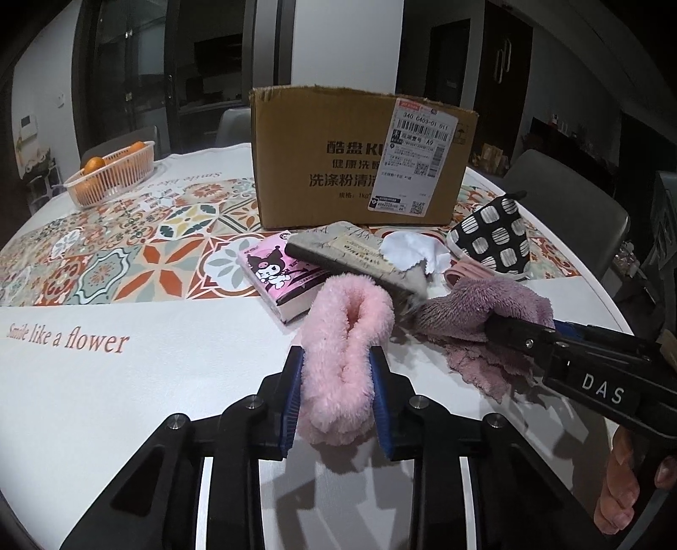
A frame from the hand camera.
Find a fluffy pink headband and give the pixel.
(349, 339)
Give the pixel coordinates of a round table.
(127, 381)
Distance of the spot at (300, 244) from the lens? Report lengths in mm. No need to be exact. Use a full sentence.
The distance from the camera to the spot at (300, 244) is 163 mm.
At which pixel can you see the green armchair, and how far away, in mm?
No green armchair in view, so I can't say.
